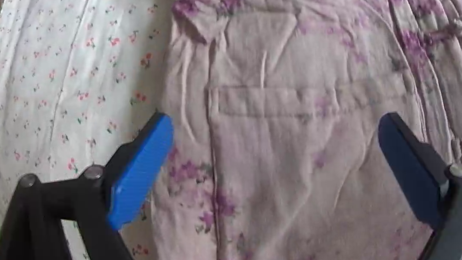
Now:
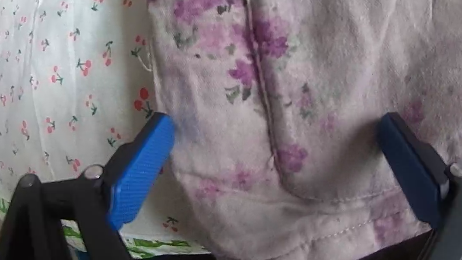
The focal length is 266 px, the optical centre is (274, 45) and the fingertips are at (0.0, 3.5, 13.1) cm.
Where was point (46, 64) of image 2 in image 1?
[65, 153]
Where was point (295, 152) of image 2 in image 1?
out of view
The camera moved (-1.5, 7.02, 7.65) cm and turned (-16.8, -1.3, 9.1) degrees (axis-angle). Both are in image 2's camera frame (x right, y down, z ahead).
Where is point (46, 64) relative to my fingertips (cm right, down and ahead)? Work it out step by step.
Same point in image 1: (65, 153)
Lens distortion: large, but it mostly cancels out here
Corrected for the turn = (65, 153) rotated by (16.8, 1.3, -9.1) degrees = (103, 96)
Disparity in x = 103 - 46 = 57 px
Pixels from centre = 103 - 274 = -171 px
Depth = (focal length * move right - pixels from centre * move ahead) / disparity = (266 * (-1.5) - (-171) * 7.65) / 57 = (-399 - (-1308.15)) / 57 = 909.15 / 57 = 15.9 cm
Right of the camera ~ -18.9 cm
Down from the camera ~ 1.6 cm
Offset = (right, down, depth) - fingertips = (-18.9, 1.6, 15.9) - (0.0, 3.5, 13.1) = (-18.9, -1.9, 2.8) cm
Between the fingers? no
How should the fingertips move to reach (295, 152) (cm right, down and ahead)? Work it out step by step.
Same point in image 1: out of view, so can't triangulate
Depth by eye ~ 10.5 cm
Right of the camera ~ 0.8 cm
Down from the camera ~ 4.5 cm
Offset = (right, down, depth) - fingertips = (0.8, 4.5, 10.5) - (0.0, 3.5, 13.1) = (0.8, 1.0, -2.6) cm
Between the fingers? maybe
